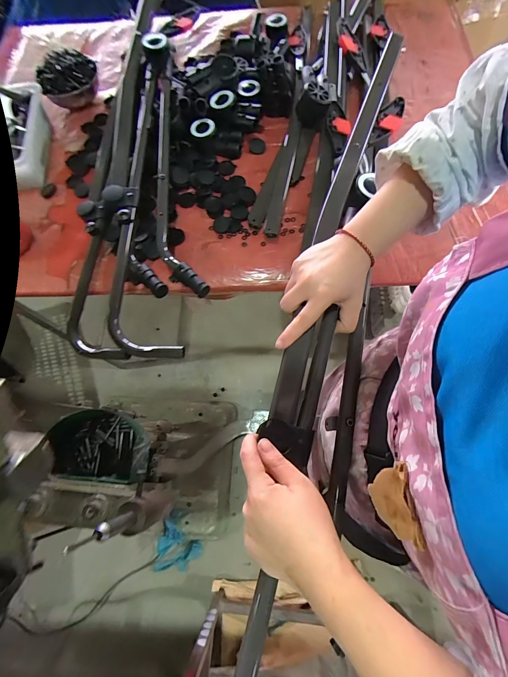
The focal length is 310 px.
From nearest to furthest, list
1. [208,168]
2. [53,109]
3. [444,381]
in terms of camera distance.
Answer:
1. [444,381]
2. [208,168]
3. [53,109]

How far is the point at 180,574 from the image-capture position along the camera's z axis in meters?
1.135

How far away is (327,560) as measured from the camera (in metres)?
0.245

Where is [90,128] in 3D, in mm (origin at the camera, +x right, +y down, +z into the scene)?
(-379, -485, 715)

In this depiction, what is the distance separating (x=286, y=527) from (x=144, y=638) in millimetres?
1250

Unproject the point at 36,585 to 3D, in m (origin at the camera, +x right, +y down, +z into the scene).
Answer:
(-0.808, 0.919, 1.150)

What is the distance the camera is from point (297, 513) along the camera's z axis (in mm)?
264

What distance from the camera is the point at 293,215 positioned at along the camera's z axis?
60.5 cm

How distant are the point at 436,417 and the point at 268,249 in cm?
46.2

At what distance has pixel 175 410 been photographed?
4.053ft

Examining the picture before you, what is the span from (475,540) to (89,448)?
0.525 metres

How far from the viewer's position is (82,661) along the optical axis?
105.7 cm

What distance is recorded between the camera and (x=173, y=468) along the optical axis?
1052 millimetres

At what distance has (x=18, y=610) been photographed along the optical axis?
1117 mm

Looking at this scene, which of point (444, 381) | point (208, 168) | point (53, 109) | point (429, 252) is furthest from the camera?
point (53, 109)

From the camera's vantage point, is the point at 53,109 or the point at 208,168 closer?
the point at 208,168

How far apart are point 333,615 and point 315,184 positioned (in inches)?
26.09

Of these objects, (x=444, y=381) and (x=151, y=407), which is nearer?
(x=444, y=381)

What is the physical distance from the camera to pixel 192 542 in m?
1.143

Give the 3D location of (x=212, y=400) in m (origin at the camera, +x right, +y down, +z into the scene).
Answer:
(-0.179, 0.266, 1.335)

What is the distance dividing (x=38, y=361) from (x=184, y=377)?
70.8 cm

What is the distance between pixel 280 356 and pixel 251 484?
1.084 metres
